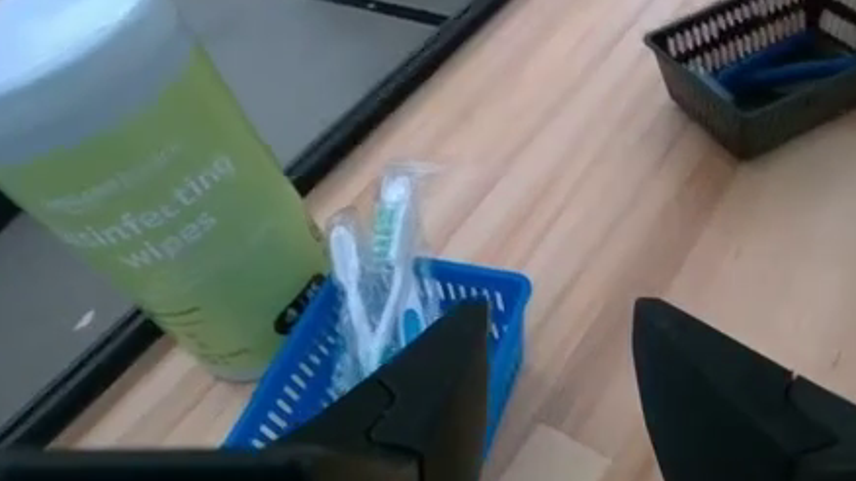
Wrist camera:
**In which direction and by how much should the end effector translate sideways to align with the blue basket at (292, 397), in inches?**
4.6 inches to the left

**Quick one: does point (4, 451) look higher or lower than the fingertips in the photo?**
lower

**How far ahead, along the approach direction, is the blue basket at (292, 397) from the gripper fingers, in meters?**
roughly 0.168 meters

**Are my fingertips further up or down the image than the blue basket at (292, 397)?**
up

